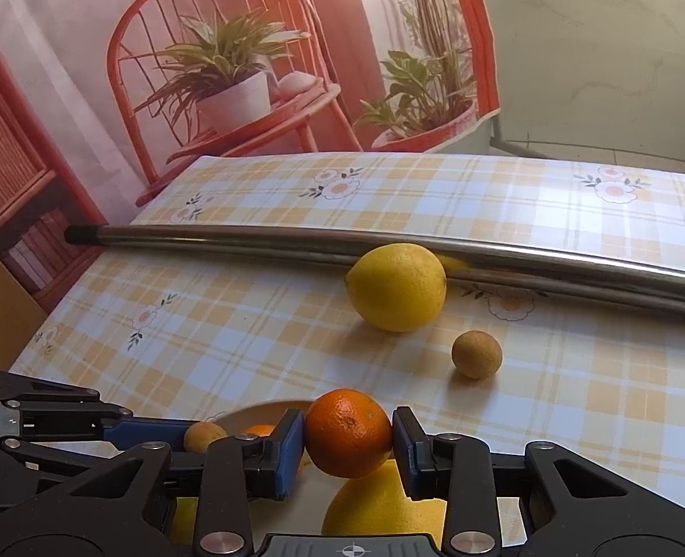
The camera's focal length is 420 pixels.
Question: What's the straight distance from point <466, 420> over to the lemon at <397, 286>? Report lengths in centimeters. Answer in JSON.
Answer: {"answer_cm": 8.6}

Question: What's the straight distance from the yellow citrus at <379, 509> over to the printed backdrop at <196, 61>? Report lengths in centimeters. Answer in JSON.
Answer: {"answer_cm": 74.6}

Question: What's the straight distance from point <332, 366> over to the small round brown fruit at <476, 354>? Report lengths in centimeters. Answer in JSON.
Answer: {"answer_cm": 9.7}

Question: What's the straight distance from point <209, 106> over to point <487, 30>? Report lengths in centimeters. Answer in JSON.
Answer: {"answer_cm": 74.3}

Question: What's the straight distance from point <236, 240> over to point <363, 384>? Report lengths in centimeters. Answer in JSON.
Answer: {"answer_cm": 19.3}

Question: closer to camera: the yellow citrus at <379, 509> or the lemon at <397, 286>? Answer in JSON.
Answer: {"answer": "yellow citrus"}

